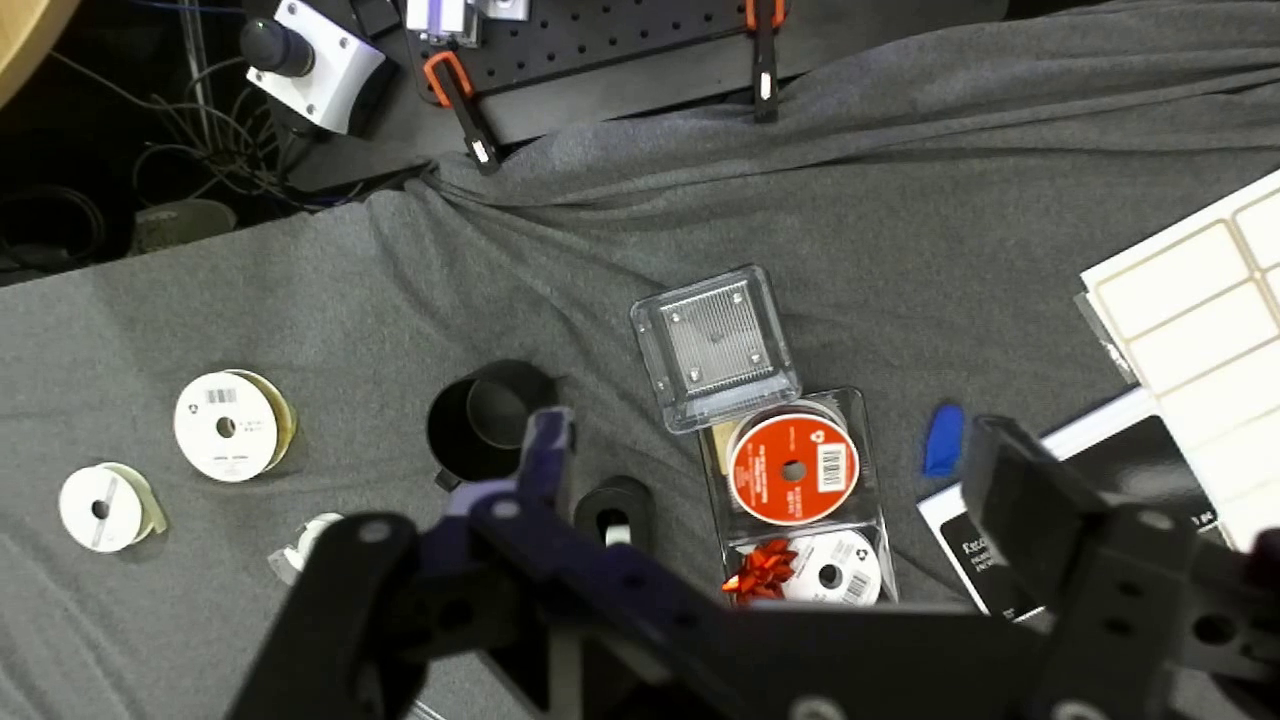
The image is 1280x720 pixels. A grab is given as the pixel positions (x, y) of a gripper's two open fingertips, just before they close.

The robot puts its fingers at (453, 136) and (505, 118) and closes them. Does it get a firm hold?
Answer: Yes

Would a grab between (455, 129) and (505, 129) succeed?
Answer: Yes

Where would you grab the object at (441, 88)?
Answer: [[452, 124], [492, 106]]

